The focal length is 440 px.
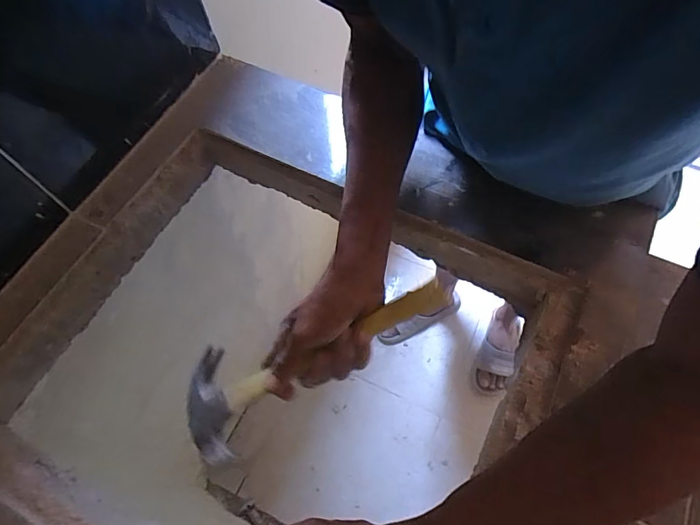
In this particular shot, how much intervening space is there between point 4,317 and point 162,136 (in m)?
0.26

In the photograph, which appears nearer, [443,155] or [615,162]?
[615,162]

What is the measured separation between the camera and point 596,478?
0.24 meters

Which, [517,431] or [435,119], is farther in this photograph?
[435,119]

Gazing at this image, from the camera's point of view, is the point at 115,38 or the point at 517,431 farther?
the point at 115,38

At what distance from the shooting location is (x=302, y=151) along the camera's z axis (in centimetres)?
53.6

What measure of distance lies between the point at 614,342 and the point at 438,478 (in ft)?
2.82

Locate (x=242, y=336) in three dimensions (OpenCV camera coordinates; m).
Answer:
(-0.244, 0.169, 1.026)

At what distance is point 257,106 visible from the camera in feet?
1.91

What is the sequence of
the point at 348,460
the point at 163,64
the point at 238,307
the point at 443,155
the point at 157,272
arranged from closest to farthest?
the point at 443,155, the point at 157,272, the point at 163,64, the point at 238,307, the point at 348,460

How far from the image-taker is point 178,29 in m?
0.87

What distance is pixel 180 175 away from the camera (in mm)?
559

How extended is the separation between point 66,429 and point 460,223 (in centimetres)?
62.0

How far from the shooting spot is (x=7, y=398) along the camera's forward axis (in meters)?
0.47

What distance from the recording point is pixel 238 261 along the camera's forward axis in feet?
2.98

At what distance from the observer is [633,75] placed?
0.18m

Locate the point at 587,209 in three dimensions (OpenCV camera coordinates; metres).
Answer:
(0.256, -0.057, 0.461)

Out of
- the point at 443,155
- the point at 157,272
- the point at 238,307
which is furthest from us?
the point at 238,307

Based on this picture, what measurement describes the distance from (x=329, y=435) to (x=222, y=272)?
1.920ft

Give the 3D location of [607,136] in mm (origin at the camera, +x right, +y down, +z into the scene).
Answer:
(138, -68, 230)

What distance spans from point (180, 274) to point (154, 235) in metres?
0.22

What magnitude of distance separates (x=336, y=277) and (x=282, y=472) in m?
0.96

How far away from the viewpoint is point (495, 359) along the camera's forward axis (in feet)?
3.88
